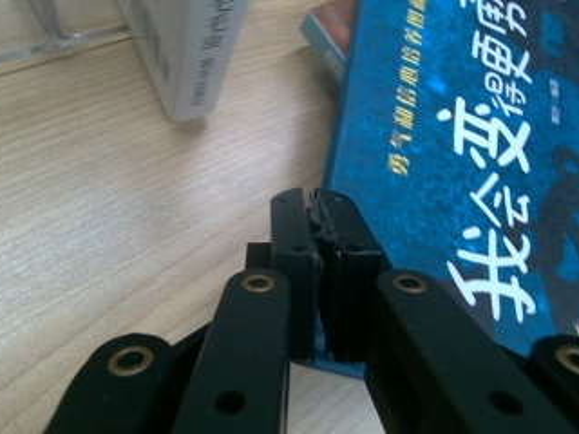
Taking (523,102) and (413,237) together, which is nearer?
(413,237)

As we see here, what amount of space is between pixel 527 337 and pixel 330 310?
82 millimetres

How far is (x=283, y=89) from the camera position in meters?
0.159

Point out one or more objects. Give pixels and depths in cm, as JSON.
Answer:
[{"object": "blue book", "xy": [500, 143], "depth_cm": 16.1}]

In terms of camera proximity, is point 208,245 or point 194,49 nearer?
point 194,49

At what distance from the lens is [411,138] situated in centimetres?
14.0

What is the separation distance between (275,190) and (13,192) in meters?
0.085

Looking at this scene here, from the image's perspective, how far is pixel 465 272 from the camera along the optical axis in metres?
0.128

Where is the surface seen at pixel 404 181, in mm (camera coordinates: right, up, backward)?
(37, 12, -131)

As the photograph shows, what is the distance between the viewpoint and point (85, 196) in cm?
12.2

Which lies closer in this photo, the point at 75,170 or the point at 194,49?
the point at 194,49

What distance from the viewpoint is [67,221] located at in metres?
0.118

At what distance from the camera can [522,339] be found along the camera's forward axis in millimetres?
127

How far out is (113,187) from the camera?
0.125 meters

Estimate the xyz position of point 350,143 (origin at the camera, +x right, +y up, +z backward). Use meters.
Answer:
(0.019, 0.024, -0.127)

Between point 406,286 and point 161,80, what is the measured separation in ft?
0.323

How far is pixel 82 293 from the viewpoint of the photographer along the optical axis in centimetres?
11.4

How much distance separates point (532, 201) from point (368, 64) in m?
0.084
